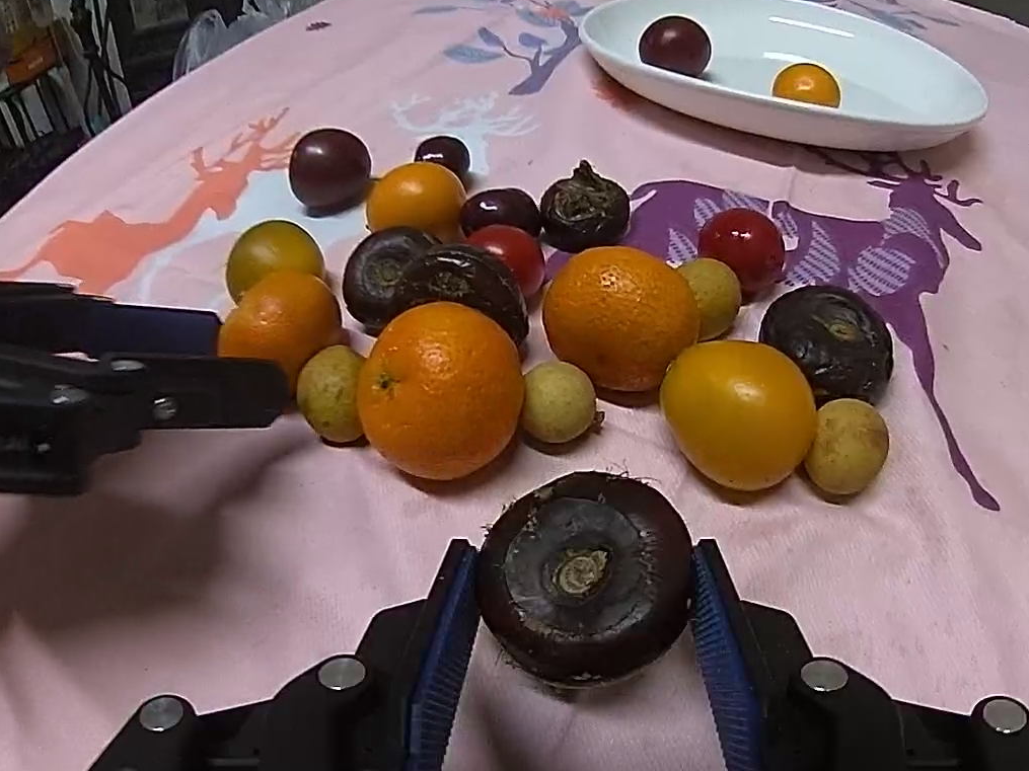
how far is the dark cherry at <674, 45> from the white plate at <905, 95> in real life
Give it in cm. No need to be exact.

16 cm

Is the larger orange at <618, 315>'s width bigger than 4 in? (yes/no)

No

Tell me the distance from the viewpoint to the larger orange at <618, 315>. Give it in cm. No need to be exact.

16 cm

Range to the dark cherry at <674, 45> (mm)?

303 mm

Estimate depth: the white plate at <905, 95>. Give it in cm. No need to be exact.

33 cm

